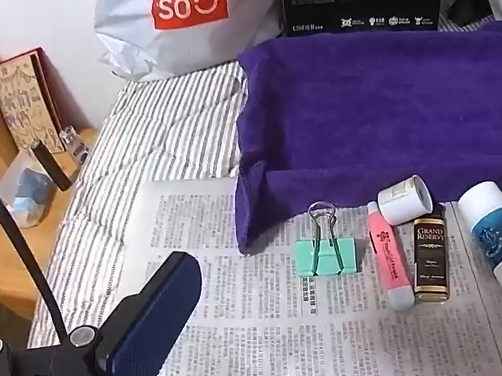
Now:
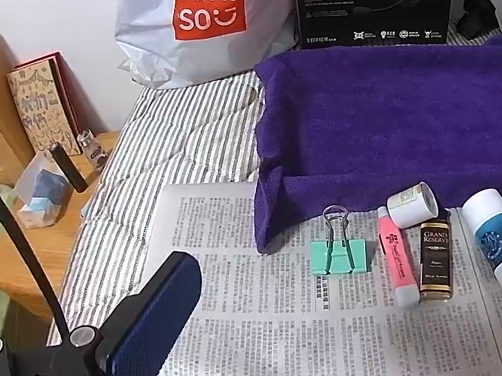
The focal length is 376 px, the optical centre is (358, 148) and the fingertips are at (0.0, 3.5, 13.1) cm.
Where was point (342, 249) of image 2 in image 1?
[329, 248]
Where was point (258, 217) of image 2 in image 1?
[239, 215]
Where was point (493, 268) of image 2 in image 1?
[492, 267]
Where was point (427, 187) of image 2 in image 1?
[421, 180]
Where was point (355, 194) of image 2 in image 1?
[342, 189]
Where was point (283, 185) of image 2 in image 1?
[265, 181]
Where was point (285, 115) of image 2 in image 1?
[268, 106]
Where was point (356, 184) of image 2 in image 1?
[344, 178]
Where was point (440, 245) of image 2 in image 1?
[434, 243]
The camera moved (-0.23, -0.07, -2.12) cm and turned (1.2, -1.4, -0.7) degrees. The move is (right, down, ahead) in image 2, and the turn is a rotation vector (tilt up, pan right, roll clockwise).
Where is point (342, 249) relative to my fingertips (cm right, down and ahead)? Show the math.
In image 1: (329, 248)
Lens distortion: small
Without the rotation = (329, 248) rotated by (-1.2, 1.4, 0.7) degrees = (337, 256)
Shift in y = 256 - 249 = 7 px, too small to triangulate
Depth by eye ≈ 27.3 cm
Right of the camera ≈ -1.2 cm
Down from the camera ≈ 7.5 cm
From the fingertips = (right, down, depth) - fingertips = (-1.2, 7.5, 27.3) - (0.0, 3.5, 13.1) = (-1.2, 4.0, 14.2) cm
Between the fingers? no
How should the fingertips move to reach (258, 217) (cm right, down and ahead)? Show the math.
In image 1: (239, 215)
Lens distortion: too large to triangulate
Depth by eye ≈ 28.0 cm
Right of the camera ≈ -7.8 cm
Down from the camera ≈ 5.3 cm
From the fingertips = (right, down, depth) - fingertips = (-7.8, 5.3, 28.0) - (0.0, 3.5, 13.1) = (-7.8, 1.8, 14.9) cm
Between the fingers? no
